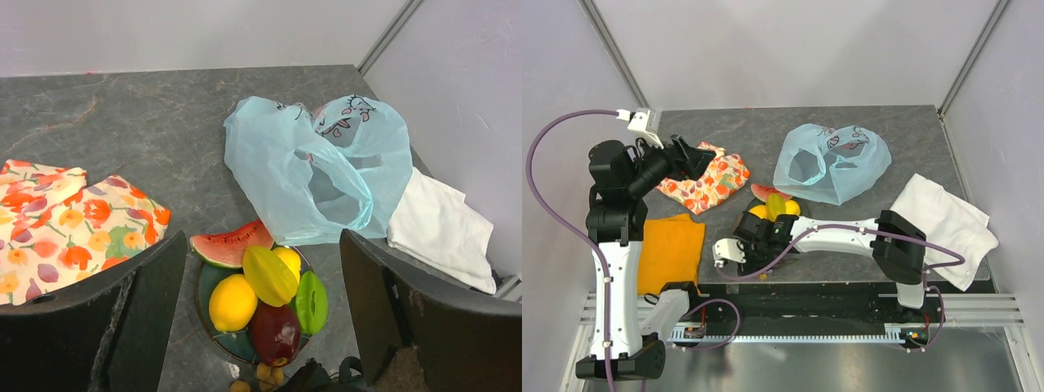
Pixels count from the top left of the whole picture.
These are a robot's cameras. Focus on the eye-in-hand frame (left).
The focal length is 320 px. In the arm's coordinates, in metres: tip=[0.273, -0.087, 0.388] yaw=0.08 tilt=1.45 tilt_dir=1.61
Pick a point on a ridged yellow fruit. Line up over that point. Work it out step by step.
Ridged yellow fruit: pixel (269, 273)
Spot straight below the gripper: (174, 343)
Offset right in the picture ~ 0.107 m
Offset up in the picture ~ 0.082 m
Picture right, in the arm's axes = (cos(yaw), sin(yaw)) = (cos(0.08), sin(0.08)) = (0.997, 0.080)
Picture up, in the arm's axes = (-sin(yaw), cos(yaw)) = (-0.080, 0.997)
Move = offset right * picture right + offset up * picture up = 0.107 * (0.997, 0.080) + 0.082 * (-0.080, 0.997) = (0.100, 0.090) m
Target = tip + move = (0.273, -0.087) + (0.100, 0.090) = (0.373, 0.003) m
Distance to move = sqrt(0.100**2 + 0.090**2) = 0.135 m
Already lined up (within 0.02 m)? 0.135 >= 0.02, so no
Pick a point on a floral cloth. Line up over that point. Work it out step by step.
Floral cloth: pixel (74, 229)
Spot straight below the gripper: (174, 343)
Offset right in the picture ~ -0.162 m
Offset up in the picture ~ 0.132 m
Picture right, in the arm's axes = (cos(yaw), sin(yaw)) = (cos(0.08), sin(0.08)) = (0.997, 0.080)
Picture up, in the arm's axes = (-sin(yaw), cos(yaw)) = (-0.080, 0.997)
Move = offset right * picture right + offset up * picture up = -0.162 * (0.997, 0.080) + 0.132 * (-0.080, 0.997) = (-0.172, 0.119) m
Target = tip + move = (0.273, -0.087) + (-0.172, 0.119) = (0.101, 0.032) m
Distance to move = sqrt((-0.172)**2 + 0.119**2) = 0.209 m
Already lined up (within 0.02 m)? 0.209 >= 0.02, so no
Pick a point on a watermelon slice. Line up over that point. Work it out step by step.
Watermelon slice: pixel (229, 246)
Spot straight below the gripper: (174, 343)
Offset right in the picture ~ 0.058 m
Offset up in the picture ~ 0.136 m
Picture right, in the arm's axes = (cos(yaw), sin(yaw)) = (cos(0.08), sin(0.08)) = (0.997, 0.080)
Picture up, in the arm's axes = (-sin(yaw), cos(yaw)) = (-0.080, 0.997)
Move = offset right * picture right + offset up * picture up = 0.058 * (0.997, 0.080) + 0.136 * (-0.080, 0.997) = (0.047, 0.140) m
Target = tip + move = (0.273, -0.087) + (0.047, 0.140) = (0.320, 0.053) m
Distance to move = sqrt(0.047**2 + 0.140**2) = 0.148 m
Already lined up (within 0.02 m)? 0.148 >= 0.02, so no
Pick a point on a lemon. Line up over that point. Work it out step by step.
Lemon: pixel (233, 303)
Spot straight below the gripper: (174, 343)
Offset right in the picture ~ 0.065 m
Offset up in the picture ~ 0.046 m
Picture right, in the arm's axes = (cos(yaw), sin(yaw)) = (cos(0.08), sin(0.08)) = (0.997, 0.080)
Picture up, in the arm's axes = (-sin(yaw), cos(yaw)) = (-0.080, 0.997)
Move = offset right * picture right + offset up * picture up = 0.065 * (0.997, 0.080) + 0.046 * (-0.080, 0.997) = (0.061, 0.051) m
Target = tip + move = (0.273, -0.087) + (0.061, 0.051) = (0.334, -0.036) m
Distance to move = sqrt(0.061**2 + 0.051**2) = 0.080 m
Already lined up (within 0.02 m)? 0.080 >= 0.02, so no
